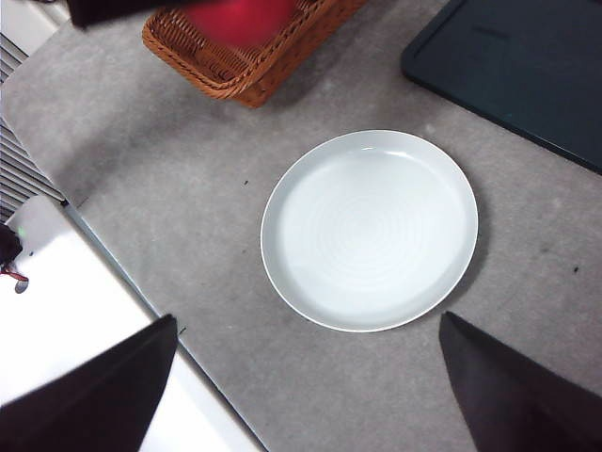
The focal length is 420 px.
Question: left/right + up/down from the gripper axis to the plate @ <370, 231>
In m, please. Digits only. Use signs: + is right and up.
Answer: (0.054, -0.068)

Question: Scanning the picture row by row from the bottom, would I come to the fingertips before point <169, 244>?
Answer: yes

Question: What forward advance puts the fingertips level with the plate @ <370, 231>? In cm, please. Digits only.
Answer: 24.1

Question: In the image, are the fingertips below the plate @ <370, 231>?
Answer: yes

